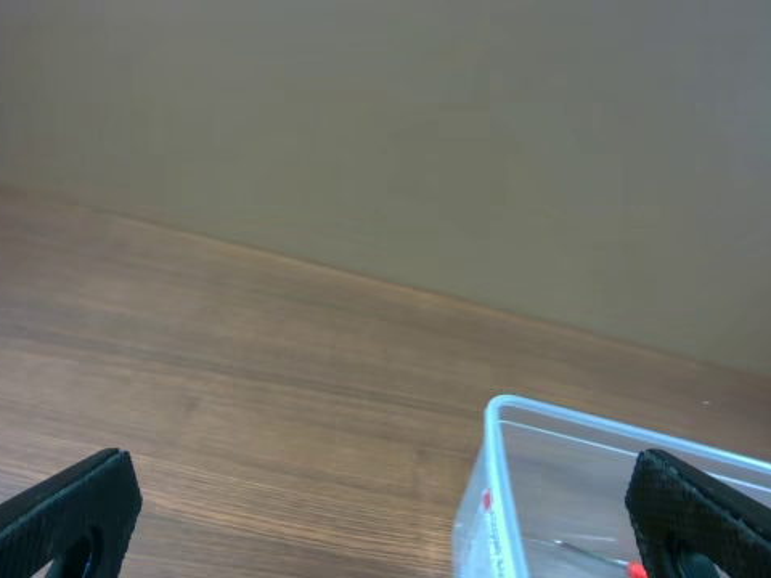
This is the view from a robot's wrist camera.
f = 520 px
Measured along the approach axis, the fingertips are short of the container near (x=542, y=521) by 6.5 inches.
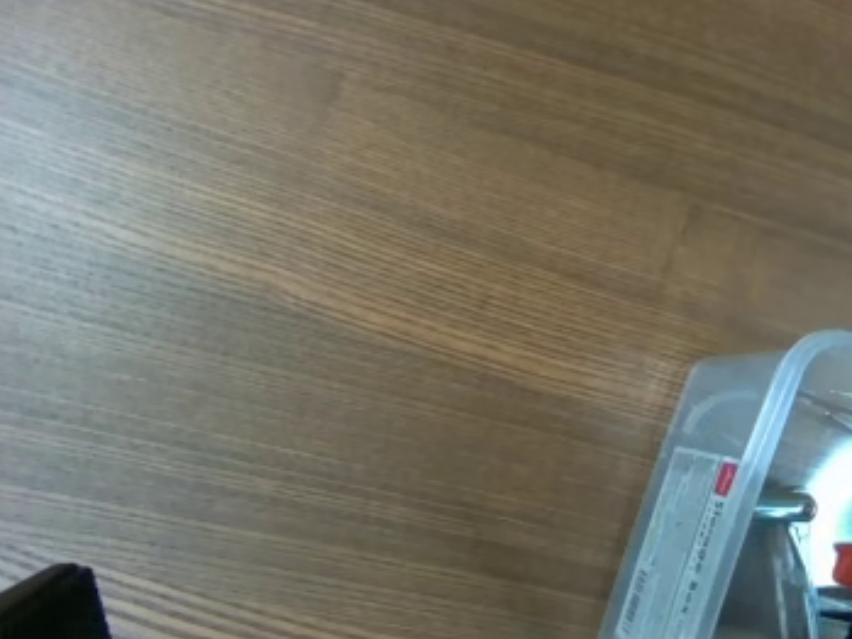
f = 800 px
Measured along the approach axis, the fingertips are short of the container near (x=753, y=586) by 7.9 inches.
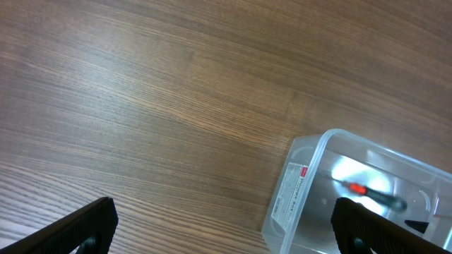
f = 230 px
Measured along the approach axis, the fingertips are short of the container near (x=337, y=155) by 9.4 inches.
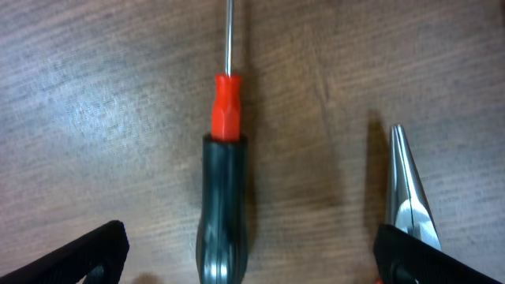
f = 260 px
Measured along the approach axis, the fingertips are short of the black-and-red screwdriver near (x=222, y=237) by 0.2 inches.
